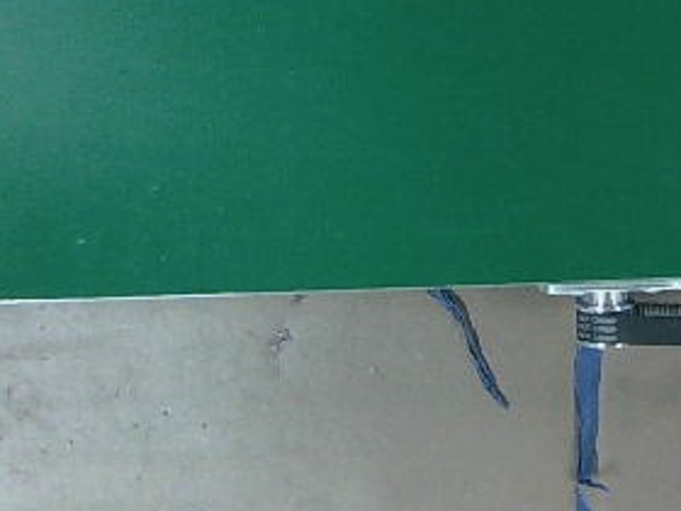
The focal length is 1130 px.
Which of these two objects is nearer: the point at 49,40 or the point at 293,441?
the point at 49,40

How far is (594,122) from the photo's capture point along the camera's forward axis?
0.350 meters

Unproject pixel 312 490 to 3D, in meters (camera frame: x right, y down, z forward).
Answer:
(-0.010, 0.089, 0.451)

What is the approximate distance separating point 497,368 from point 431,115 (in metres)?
0.123

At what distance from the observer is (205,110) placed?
36.4cm

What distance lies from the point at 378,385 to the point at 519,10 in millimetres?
163

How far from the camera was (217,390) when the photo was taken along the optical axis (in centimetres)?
45.1

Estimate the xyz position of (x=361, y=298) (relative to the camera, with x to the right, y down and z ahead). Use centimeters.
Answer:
(0.8, 1.6, 43.9)

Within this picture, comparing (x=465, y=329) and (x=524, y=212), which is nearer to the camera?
(x=524, y=212)

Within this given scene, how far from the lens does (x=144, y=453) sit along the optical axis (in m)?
0.457

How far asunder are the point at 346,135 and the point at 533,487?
0.167 m

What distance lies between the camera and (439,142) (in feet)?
1.170

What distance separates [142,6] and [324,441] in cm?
18.2

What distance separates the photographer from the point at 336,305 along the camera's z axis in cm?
44.0

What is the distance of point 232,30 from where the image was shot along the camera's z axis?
36.0cm

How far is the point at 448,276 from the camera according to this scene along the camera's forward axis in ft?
1.179

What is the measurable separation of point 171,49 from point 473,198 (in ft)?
0.351

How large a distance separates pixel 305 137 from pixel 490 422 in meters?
0.145

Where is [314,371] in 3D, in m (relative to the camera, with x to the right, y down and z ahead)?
(-0.009, 0.044, 0.445)

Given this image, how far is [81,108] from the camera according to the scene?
1.210 ft

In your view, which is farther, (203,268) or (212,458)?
(212,458)
